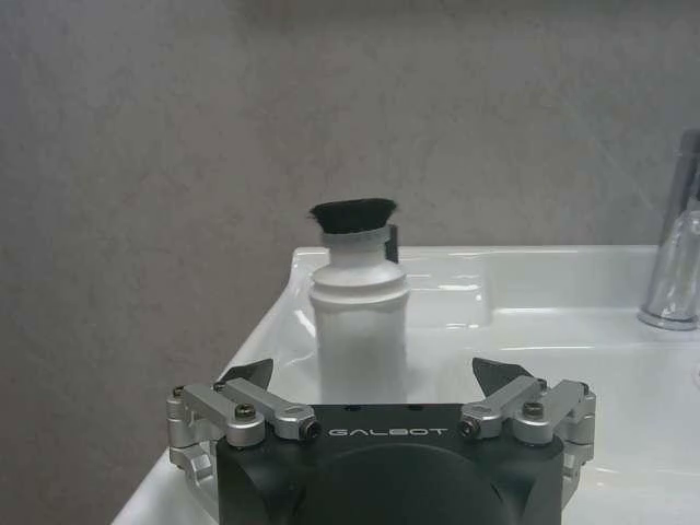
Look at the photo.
Question: Find the distance between the point at (x=79, y=476) and the camera. Tell me briefly.
Answer: 24.3 inches from the camera.

Question: Compare the point at (x=59, y=371) with the point at (x=326, y=21): which one is closer to the camera? Tell me briefly.
Answer: The point at (x=326, y=21), it seems.

Question: From this vantage point, how far off is the point at (x=249, y=74)? Tell me briefly.
Answer: Approximately 18.6 inches.

Question: how far away is the point at (x=76, y=104) from the camera in this shot
Answer in a sentence.
Answer: I'd estimate 19.3 inches.

Question: What distance separates the point at (x=581, y=31) from the camera? Answer in a sentence.
Answer: That's 17.5 inches.

